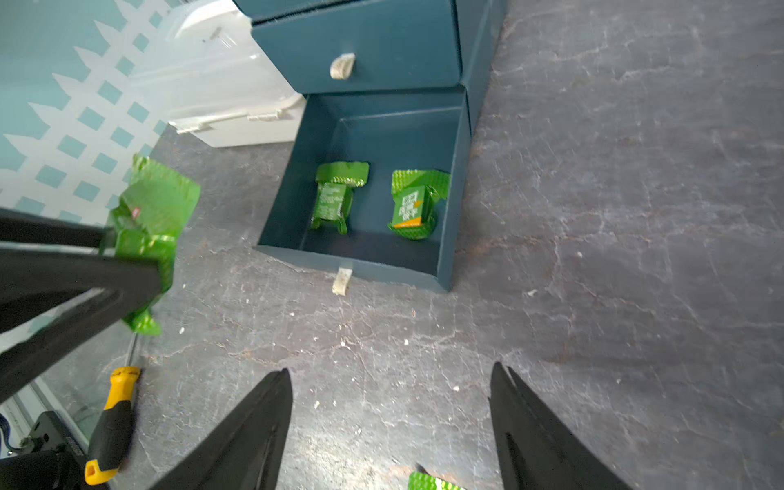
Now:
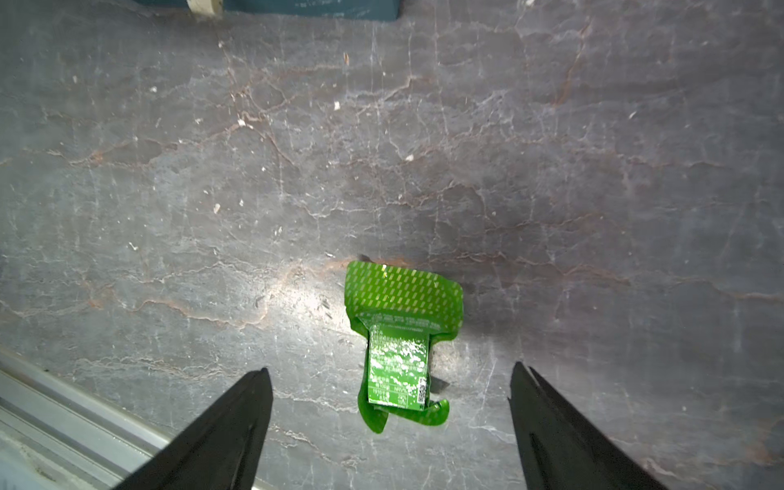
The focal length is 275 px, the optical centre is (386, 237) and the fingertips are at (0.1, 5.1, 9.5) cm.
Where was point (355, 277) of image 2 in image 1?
[414, 487]
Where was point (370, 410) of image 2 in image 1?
out of view
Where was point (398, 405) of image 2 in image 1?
out of view
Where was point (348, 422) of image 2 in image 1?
out of view
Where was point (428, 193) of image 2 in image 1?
[471, 419]
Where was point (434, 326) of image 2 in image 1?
out of view
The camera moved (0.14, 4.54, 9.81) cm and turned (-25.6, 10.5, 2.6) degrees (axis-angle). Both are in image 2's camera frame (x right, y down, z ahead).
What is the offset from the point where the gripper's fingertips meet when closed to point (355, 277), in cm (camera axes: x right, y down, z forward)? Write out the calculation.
In image 1: (414, 487)
Lens distortion: small, but non-square pixels can throw off triangulation
Estimated depth ≈ 14.7 cm
Right of the camera = (x - centre x) * depth / focal length = (355 - 386) * 14.7 / 275 = -1.7 cm
Down from the camera = (y - centre y) * depth / focal length = (277 - 237) * 14.7 / 275 = 2.1 cm
Offset = (right, down, depth) - fingertips = (-1.7, 2.1, 14.7) - (0.1, 5.1, 9.5) = (-1.8, -3.0, 5.2) cm
Would the fingertips close on that exact spot? no
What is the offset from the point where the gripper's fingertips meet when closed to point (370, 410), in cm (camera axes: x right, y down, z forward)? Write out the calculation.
In image 1: out of view, so can't triangulate
Estimated depth ≈ 14.5 cm
Right of the camera ≈ -0.8 cm
Down from the camera ≈ 8.5 cm
Offset = (right, down, depth) - fingertips = (-0.8, 8.5, 14.5) - (0.1, 5.1, 9.5) = (-0.9, 3.4, 5.0) cm
Would the fingertips close on that exact spot? no
